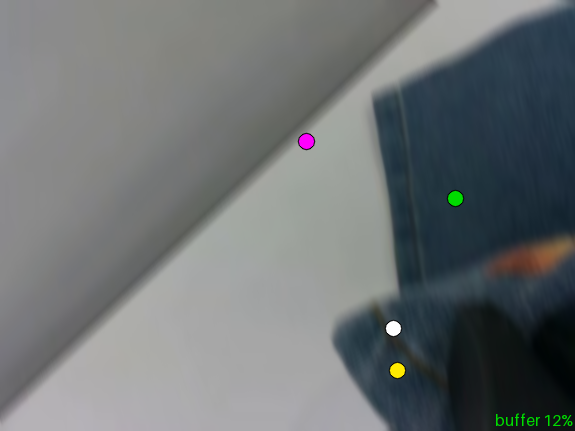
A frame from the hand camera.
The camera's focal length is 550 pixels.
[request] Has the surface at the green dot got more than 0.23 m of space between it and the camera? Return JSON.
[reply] {"estimate": true}
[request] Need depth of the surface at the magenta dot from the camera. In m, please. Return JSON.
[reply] {"estimate_m": 0.373}
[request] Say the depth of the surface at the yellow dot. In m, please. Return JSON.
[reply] {"estimate_m": 0.095}
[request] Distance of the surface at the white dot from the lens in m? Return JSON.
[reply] {"estimate_m": 0.110}
